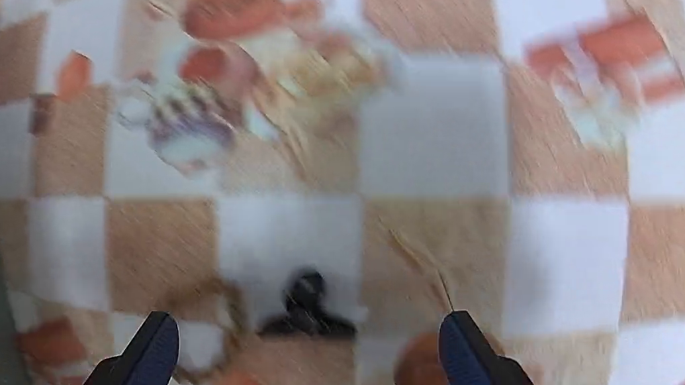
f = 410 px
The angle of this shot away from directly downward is 6°.
